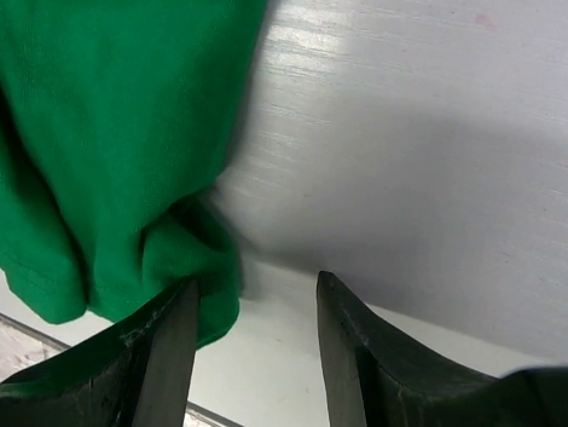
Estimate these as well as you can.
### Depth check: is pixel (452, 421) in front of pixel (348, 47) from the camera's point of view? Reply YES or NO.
YES

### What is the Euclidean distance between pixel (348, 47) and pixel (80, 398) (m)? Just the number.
0.086

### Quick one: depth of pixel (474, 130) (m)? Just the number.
0.105

